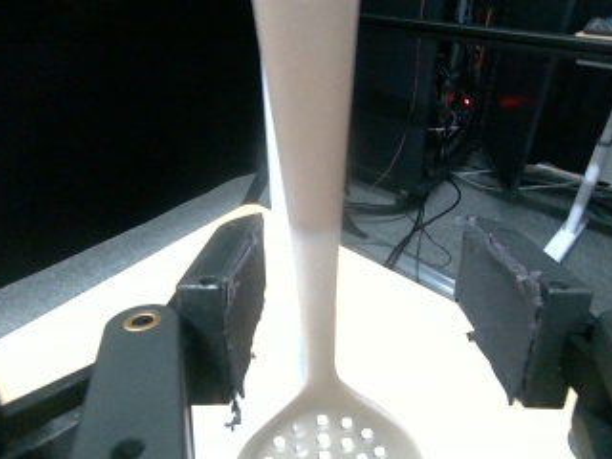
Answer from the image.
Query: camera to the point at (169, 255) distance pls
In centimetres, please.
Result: I'd estimate 60.3 centimetres.
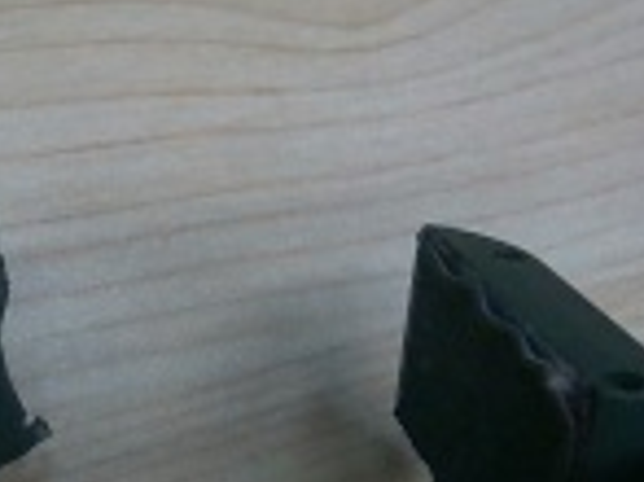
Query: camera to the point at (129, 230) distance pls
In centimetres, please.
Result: I'd estimate 12.3 centimetres.
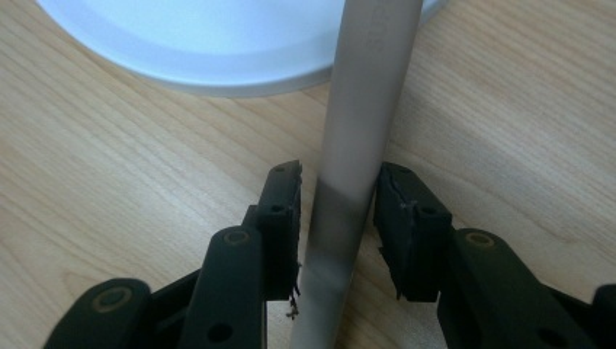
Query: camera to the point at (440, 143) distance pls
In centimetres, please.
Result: I'd estimate 11.8 centimetres.
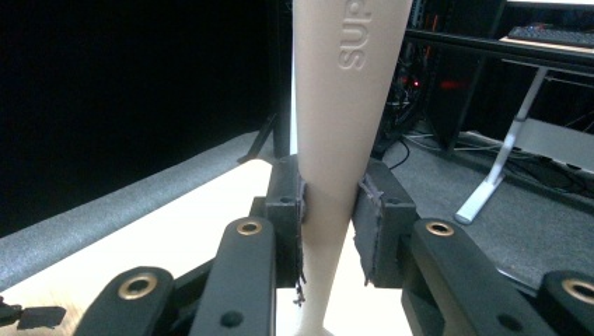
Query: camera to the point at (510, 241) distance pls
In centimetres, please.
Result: I'd estimate 125.6 centimetres.
